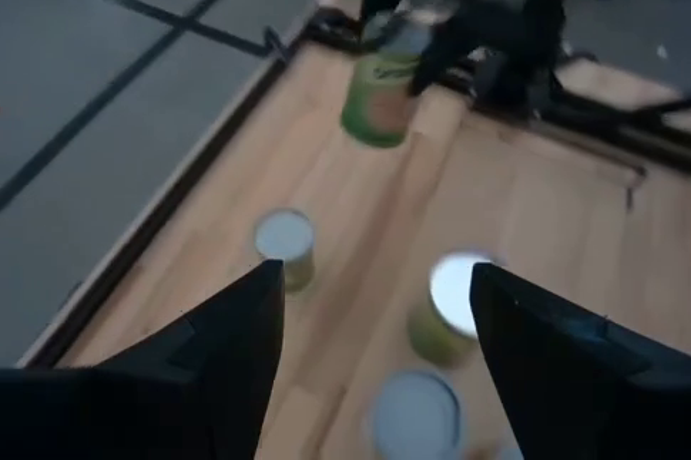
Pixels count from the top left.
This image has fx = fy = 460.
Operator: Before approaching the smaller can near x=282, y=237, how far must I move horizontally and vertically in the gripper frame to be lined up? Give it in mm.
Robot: Left by 81 mm; down by 152 mm
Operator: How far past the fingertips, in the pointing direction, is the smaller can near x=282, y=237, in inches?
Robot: Approximately 15 in
